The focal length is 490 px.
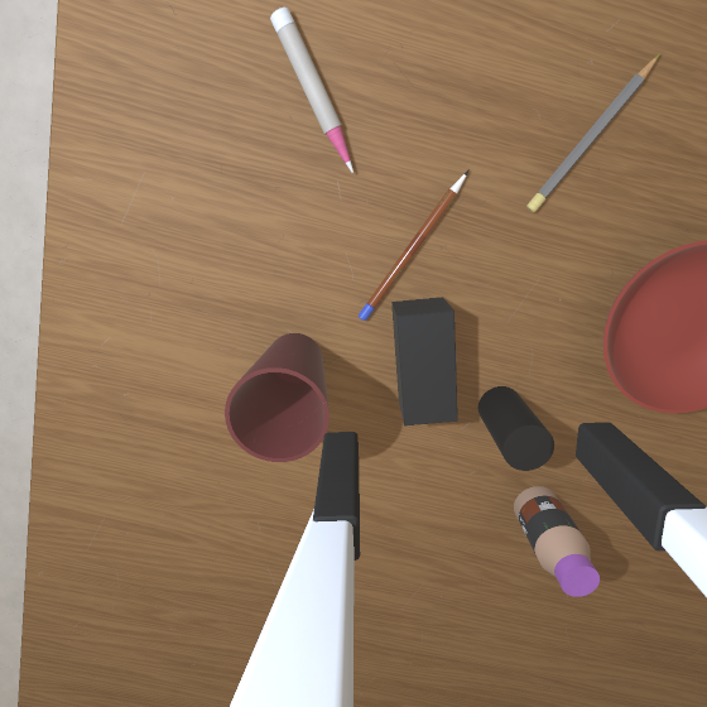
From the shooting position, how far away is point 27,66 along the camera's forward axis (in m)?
0.889

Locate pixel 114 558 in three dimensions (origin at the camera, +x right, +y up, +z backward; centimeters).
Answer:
(-23.9, -20.5, -48.9)

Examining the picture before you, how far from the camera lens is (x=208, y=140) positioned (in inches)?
14.45

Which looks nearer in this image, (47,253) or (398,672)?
(47,253)

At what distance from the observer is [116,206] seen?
38.2cm

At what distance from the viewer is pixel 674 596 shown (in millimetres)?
509

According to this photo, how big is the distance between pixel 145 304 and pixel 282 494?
8.33 inches

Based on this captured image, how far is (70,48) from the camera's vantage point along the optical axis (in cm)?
34.7

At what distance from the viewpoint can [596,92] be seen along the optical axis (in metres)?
0.358

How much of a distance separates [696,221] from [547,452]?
22.0cm

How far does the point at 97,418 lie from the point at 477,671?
47.9 centimetres

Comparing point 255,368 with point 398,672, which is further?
point 398,672

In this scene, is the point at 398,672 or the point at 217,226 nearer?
the point at 217,226

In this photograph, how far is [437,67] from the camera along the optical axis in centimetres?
35.3

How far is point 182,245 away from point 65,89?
0.437 feet

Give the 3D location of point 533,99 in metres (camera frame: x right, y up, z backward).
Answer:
(0.132, 0.187, -0.359)

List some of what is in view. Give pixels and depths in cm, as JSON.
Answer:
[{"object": "box", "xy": [426, 360], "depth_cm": 37.2}, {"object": "bottle", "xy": [557, 540], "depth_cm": 40.0}, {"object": "cup", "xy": [280, 402], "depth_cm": 39.2}, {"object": "bowl", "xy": [662, 332], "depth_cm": 41.3}, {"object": "pencil", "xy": [591, 136], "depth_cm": 36.1}, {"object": "marker", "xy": [309, 80], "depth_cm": 34.2}]

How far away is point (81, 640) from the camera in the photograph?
52.3 cm
